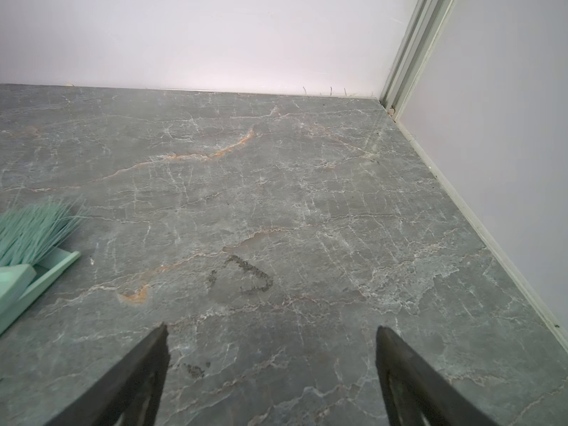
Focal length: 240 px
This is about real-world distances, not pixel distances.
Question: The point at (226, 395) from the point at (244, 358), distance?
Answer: 2.0 cm.

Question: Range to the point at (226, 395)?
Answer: 14.3 cm.

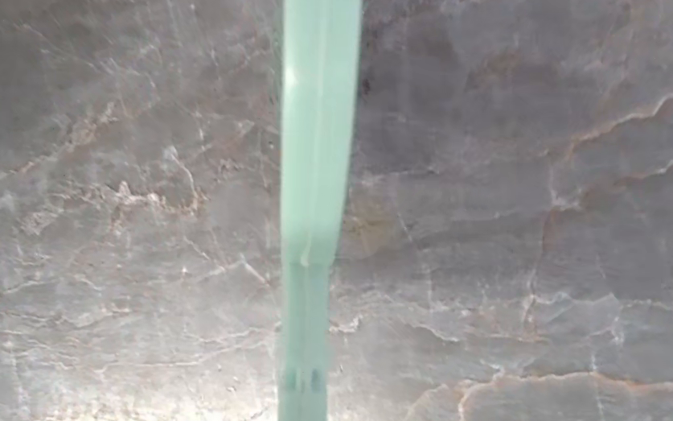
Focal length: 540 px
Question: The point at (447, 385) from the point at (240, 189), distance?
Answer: 11.1 cm.

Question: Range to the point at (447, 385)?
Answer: 21.6 cm.

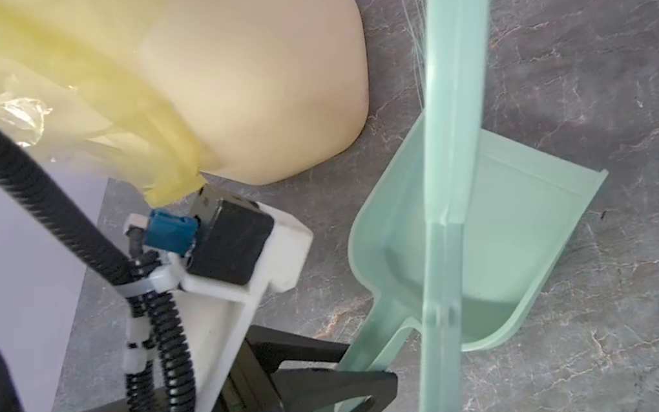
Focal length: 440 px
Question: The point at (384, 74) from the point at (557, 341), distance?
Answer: 27.8 cm.

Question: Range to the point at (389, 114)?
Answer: 40.6 cm.

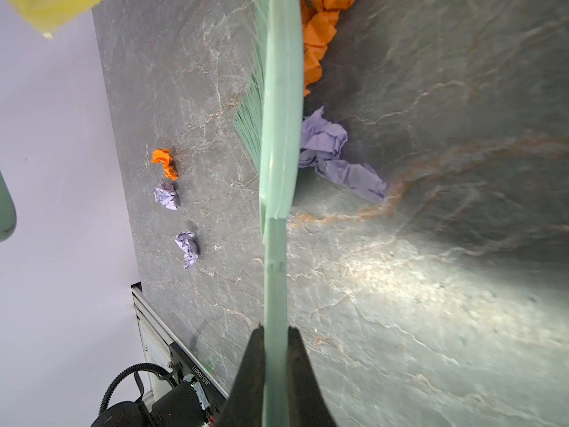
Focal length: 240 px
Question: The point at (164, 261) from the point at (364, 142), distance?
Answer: 36.8 cm.

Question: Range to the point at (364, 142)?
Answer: 13.1 cm.

